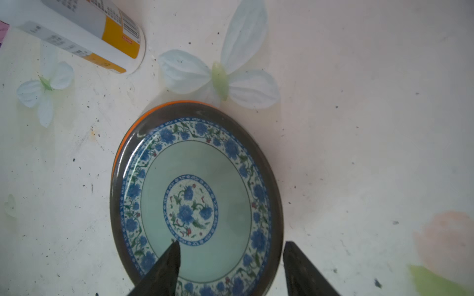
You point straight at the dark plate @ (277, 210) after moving 0.031m to the right and 0.009m up.
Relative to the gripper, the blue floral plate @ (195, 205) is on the left.
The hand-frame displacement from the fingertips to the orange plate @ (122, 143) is 0.096m to the left, 0.031m up and 0.077m forward.
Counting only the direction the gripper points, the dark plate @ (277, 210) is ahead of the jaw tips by 0.021m.
